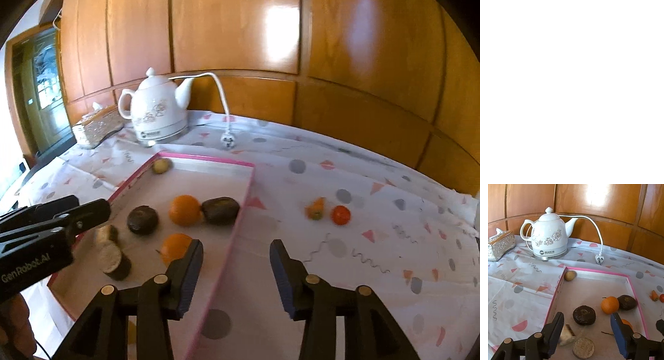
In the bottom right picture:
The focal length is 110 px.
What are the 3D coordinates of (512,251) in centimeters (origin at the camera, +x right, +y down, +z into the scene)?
(-32.0, -10.9, 46.8)

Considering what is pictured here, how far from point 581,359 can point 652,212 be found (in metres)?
0.564

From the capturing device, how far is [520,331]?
6.75 inches

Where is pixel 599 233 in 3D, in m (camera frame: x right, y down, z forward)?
(0.080, -0.141, 0.366)

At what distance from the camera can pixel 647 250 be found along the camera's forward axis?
438 millimetres

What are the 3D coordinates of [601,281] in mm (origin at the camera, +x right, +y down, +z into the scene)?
(75, 28, 304)

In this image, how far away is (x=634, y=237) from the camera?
0.432 meters

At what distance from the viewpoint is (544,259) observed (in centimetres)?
40.4

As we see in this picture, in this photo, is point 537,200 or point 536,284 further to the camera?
point 537,200

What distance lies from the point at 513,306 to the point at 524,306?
0.033 meters

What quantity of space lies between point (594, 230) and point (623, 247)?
0.160 m

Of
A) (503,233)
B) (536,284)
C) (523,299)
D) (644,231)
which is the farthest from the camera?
(503,233)

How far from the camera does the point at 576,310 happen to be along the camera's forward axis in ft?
0.643

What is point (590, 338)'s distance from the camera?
168mm

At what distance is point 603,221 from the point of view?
17.36 inches

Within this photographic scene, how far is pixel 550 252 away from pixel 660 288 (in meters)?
0.437

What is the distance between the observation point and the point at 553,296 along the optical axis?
215 mm

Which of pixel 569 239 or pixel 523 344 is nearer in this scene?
pixel 523 344

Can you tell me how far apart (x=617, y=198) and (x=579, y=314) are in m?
0.468

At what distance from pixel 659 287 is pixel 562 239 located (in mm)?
408

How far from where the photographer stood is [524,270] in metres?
0.340

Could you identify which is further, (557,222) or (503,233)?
(503,233)

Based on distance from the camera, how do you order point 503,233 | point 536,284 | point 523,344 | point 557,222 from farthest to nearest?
point 503,233 > point 557,222 > point 536,284 > point 523,344
